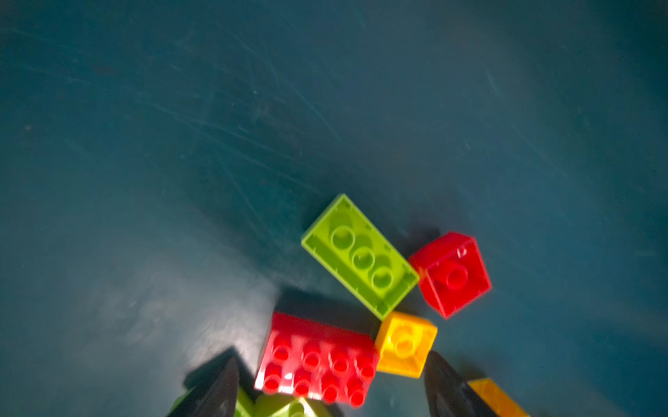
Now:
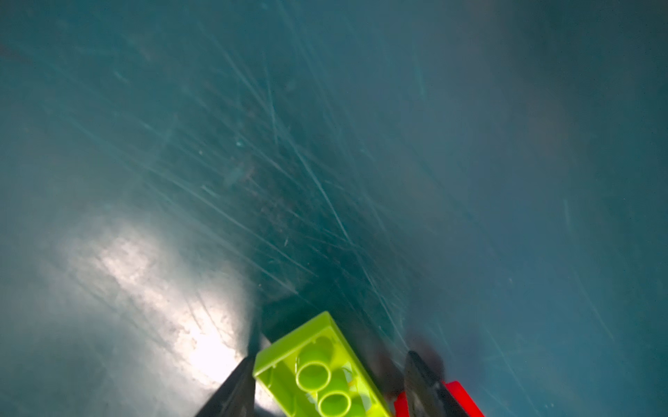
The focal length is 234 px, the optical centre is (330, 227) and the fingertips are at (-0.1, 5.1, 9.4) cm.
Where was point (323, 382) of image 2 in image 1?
[350, 243]
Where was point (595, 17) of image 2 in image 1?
out of view
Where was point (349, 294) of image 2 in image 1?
[354, 183]
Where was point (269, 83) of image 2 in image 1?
[264, 47]
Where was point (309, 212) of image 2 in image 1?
[311, 127]
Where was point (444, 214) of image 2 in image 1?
[403, 108]
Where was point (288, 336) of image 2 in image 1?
[318, 218]
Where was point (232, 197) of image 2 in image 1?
[259, 130]
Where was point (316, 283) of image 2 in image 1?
[328, 179]
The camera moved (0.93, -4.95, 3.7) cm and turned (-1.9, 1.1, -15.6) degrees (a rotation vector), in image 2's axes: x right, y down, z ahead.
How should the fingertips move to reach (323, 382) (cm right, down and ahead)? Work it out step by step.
Match in image 1: (350, 243)
Lens distortion: small
Without the rotation = (350, 243) rotated by (1.9, -1.1, 15.6) degrees = (342, 239)
Parallax in y = 239 - 382 = -143 px
Pixels from centre = 239 - 227 = 12 px
Depth = (focal length * move down - pixels from centre * move ahead) / parallax = (234 * (-4.95) - 12 * 3.7) / (-143) = (-1158.3 - 44.4) / (-143) = -1202.7 / (-143) = 8.4 cm
Right of the camera ~ -0.2 cm
Down from the camera ~ 5.2 cm
From the fingertips = (right, down, depth) - fingertips = (-0.2, 5.2, 8.4) - (-0.1, 5.1, 9.4) = (-0.1, 0.1, -1.0) cm
Between the fingers? yes
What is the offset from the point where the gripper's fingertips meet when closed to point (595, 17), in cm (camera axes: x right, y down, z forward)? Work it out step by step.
Match in image 1: out of view, so can't triangulate
Depth ~ 8.3 cm
Right of the camera ~ 9.3 cm
Down from the camera ~ -6.9 cm
From the fingertips = (right, down, depth) - fingertips = (9.3, -6.9, 8.3) - (-0.1, 5.1, 9.4) = (9.4, -12.0, -1.1) cm
Between the fingers? no
